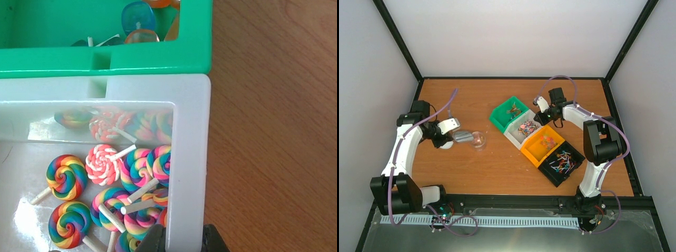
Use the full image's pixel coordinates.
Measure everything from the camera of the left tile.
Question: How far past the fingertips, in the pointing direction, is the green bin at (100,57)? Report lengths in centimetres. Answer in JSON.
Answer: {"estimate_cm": 1.7}

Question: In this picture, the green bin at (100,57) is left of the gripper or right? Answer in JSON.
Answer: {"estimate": "left"}

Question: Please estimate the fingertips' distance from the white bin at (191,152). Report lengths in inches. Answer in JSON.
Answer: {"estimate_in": 1.5}

